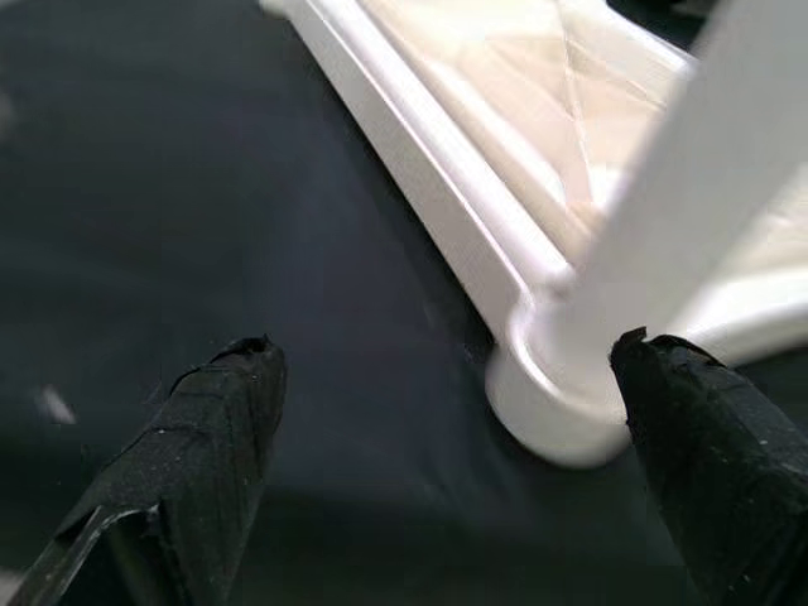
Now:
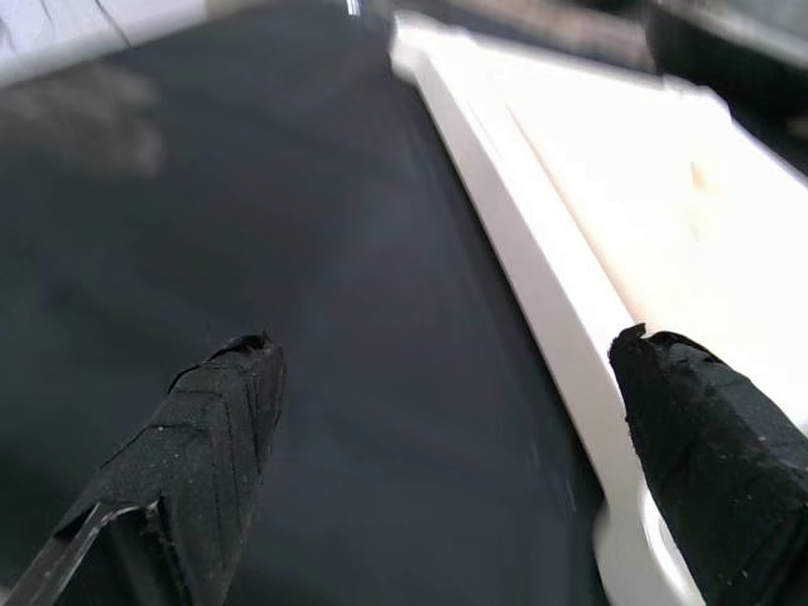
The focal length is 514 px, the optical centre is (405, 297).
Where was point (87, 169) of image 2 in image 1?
out of view
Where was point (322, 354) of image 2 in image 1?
[223, 334]
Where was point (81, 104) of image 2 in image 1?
out of view
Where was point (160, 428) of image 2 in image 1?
on the gripper
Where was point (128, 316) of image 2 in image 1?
[14, 333]
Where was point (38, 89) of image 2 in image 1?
out of view
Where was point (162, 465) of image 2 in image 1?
on the gripper
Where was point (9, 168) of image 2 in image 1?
out of view
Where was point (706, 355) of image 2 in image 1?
on the gripper
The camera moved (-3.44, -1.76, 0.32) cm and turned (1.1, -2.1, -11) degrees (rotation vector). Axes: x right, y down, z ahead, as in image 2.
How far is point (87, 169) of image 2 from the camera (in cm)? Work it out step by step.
Match in image 1: out of view, so can't triangulate
Estimated depth ≈ 24.8 cm
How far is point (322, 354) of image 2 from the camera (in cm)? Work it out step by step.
Match in image 1: (223, 334)
Lens distortion: small
With the camera's turn undone = (223, 334) rotated by (-1.1, 2.1, 11) degrees = (239, 310)
Shift in x = 239 - 322 = -83 px
Pixels from centre = 239 - 405 = -166 px
Depth = (focal length × move right - pixels from centre × move ahead) / shift = (514 × (-3.44) - (-166) × 0.32) / (-83) = (-1768.16 - (-53.12)) / (-83) = -1715.04 / (-83) = 20.7 cm
